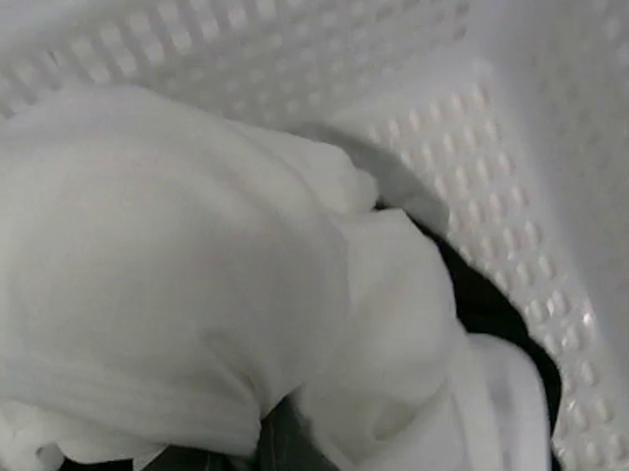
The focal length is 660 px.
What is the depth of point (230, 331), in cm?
12.1
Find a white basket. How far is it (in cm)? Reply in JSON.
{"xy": [577, 72], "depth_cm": 24.0}
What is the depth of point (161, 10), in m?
0.22
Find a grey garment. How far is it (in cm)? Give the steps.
Location: (403, 190)
Edge pixels: (325, 126), (447, 226)
Size in the image = sqrt((447 - 325)^2 + (226 - 126)^2) = 158 px
Actual size: about 6.9 cm
Depth = focal length * actual size / size in the image = 660 * 6.9 / 158 = 28.8 cm
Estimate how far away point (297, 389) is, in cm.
13.0
